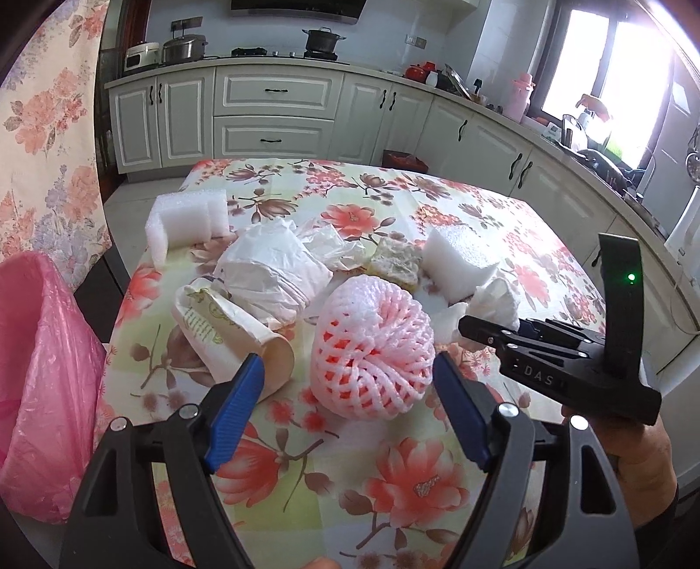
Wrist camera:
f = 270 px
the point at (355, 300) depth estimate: 13.9 centimeters
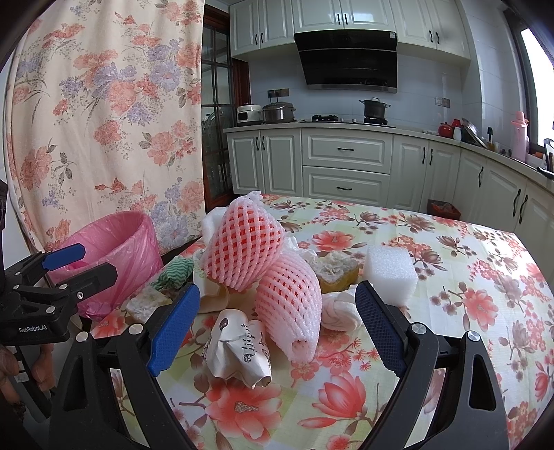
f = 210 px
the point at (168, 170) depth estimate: 62.7 centimeters
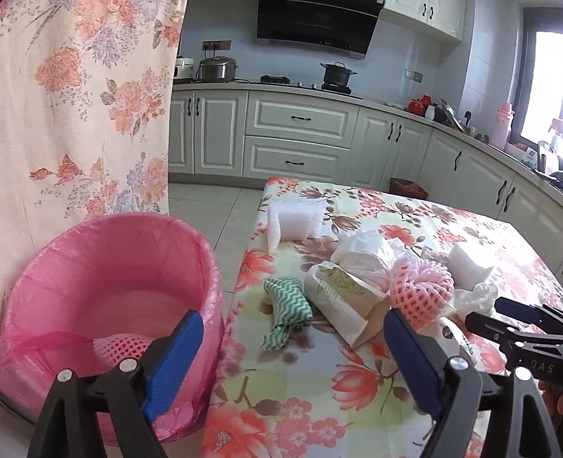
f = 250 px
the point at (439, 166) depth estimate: 143.6 centimeters
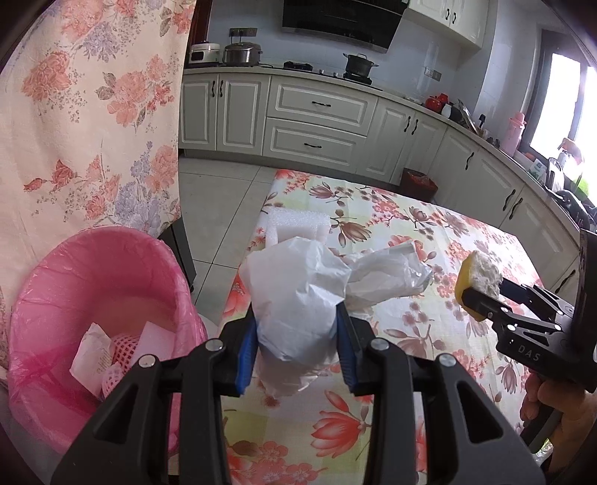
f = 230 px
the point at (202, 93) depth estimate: 131.0 centimeters
